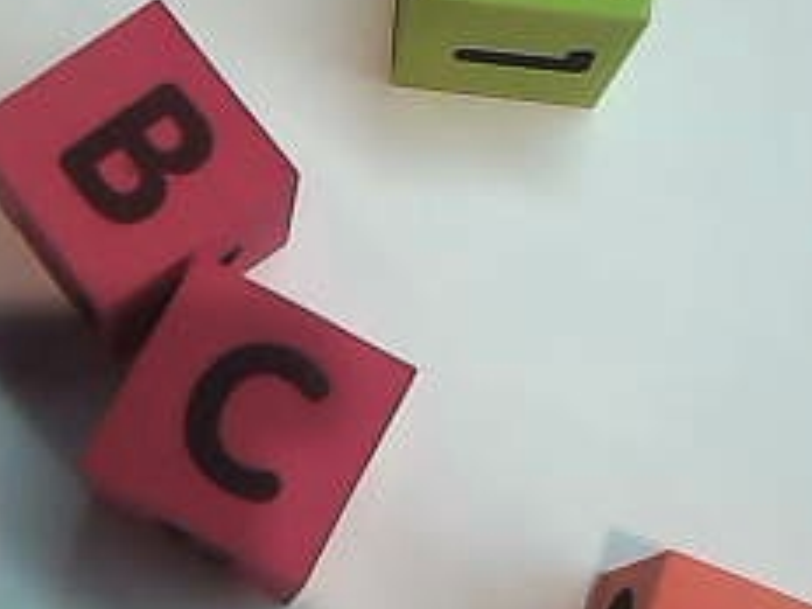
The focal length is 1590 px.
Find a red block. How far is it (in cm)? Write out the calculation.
Position in the image: (239, 435)
Edge pixels: (187, 532), (307, 311)
Apparent size = sqrt((307 - 187)**2 + (532 - 311)**2) = 251 px
Actual size ~ 5.0 cm
Distance = focal length * actual size / apparent size = 1590 * 5.0 / 251 = 31.7 cm
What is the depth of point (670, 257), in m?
0.376
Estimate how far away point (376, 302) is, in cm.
37.3
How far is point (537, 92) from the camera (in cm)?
38.2
